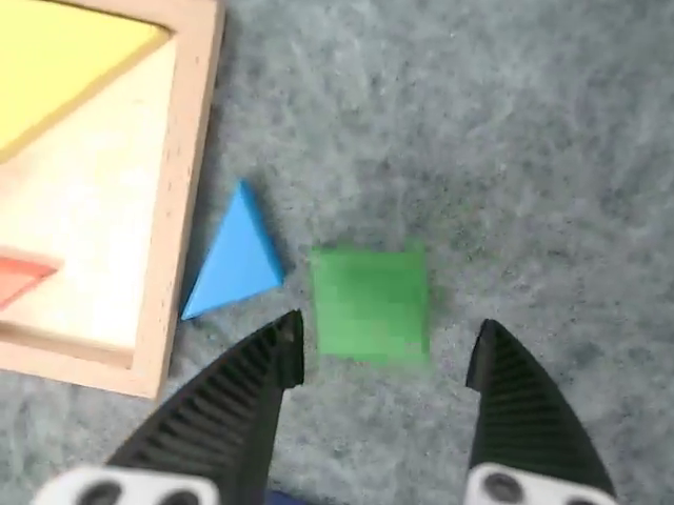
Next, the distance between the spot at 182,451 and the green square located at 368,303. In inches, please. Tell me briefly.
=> roughly 3.0 inches
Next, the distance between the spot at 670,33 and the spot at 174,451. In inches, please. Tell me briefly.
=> roughly 6.5 inches
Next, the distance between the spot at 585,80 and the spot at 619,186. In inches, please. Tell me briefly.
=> roughly 1.3 inches
